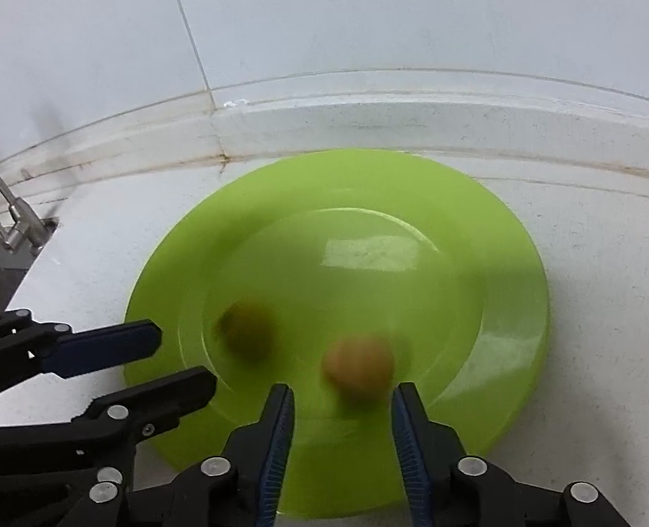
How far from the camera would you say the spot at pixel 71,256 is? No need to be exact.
28 centimeters, roughly.
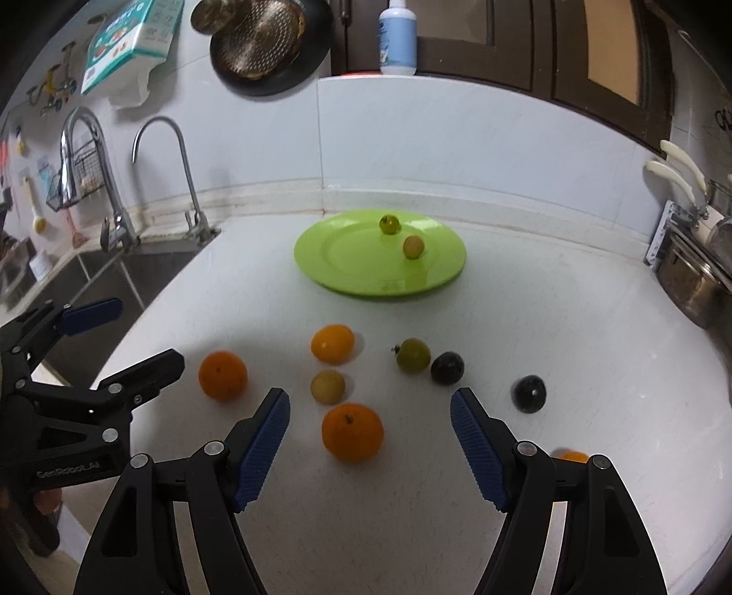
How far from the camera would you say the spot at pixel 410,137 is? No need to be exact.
38 centimeters, roughly.
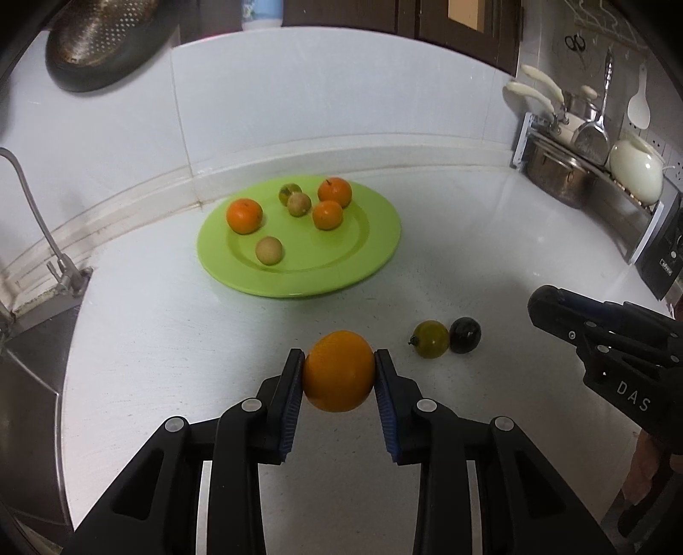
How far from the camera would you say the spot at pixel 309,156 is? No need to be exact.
36 centimeters, roughly.
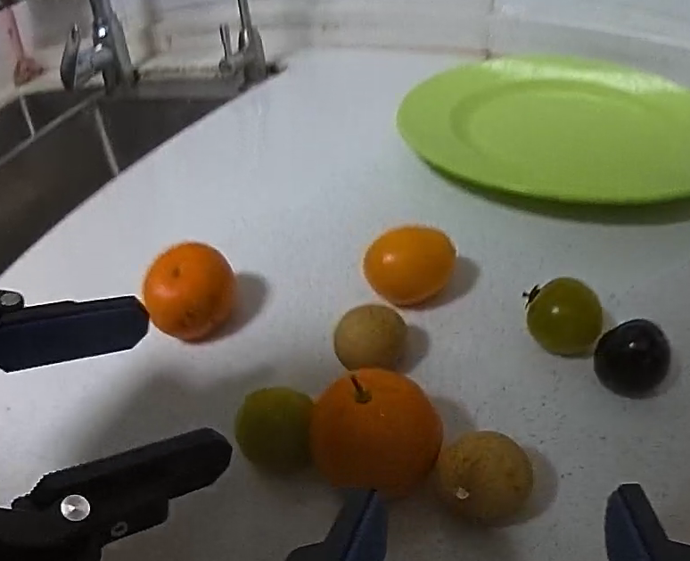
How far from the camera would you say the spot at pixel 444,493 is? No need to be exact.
14 centimeters, roughly.
